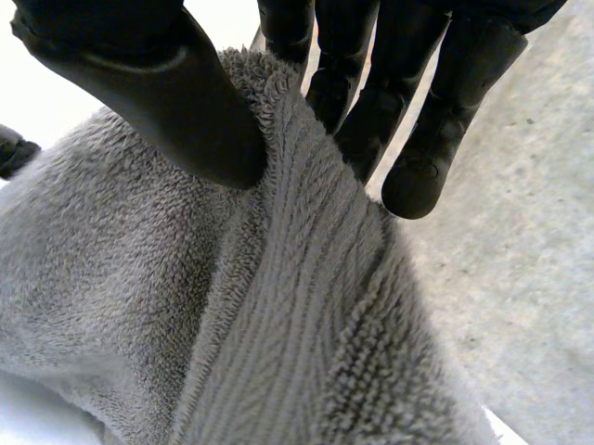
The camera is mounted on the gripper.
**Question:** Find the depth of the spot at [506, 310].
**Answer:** Around 0.591 metres.

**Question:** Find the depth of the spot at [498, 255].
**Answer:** Around 0.598 metres.

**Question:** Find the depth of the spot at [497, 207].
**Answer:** Around 0.598 metres.

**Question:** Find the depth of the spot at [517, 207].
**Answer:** Around 0.580 metres.

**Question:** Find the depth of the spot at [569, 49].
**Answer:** Around 0.538 metres.

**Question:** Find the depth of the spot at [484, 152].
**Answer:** Around 0.609 metres.

